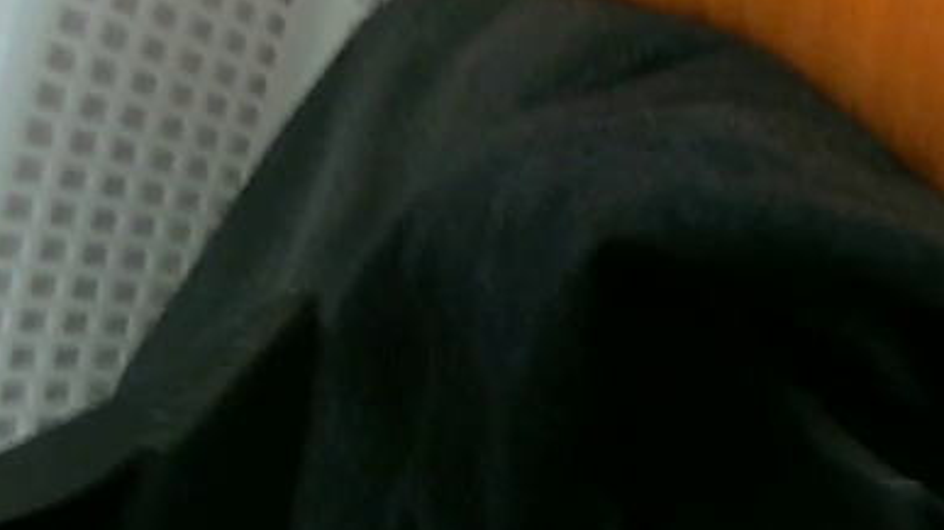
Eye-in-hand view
I need to move sideways to line up with the dark cloth near (x=581, y=233), and the move is 0.9 cm to the right.
